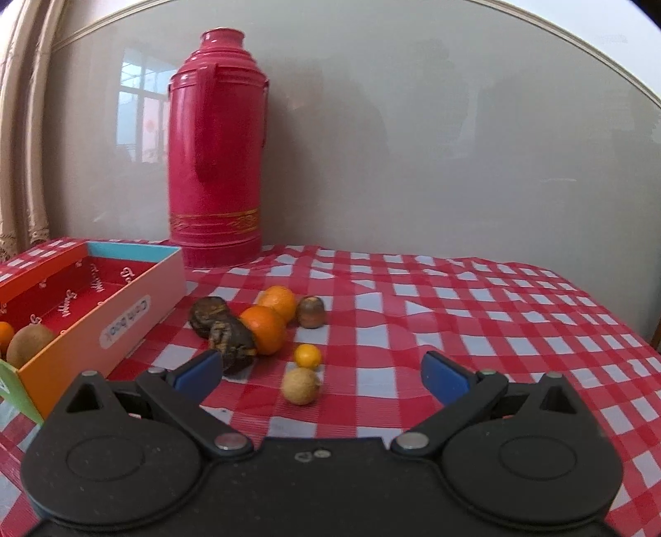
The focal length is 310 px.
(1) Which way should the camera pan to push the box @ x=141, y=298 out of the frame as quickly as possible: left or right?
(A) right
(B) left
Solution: (A) right
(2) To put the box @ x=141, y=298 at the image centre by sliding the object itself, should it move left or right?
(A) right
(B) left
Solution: (A) right
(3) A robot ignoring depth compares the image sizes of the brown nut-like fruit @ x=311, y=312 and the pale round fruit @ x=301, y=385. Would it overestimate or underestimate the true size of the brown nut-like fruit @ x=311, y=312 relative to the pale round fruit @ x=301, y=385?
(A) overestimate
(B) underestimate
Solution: (B) underestimate
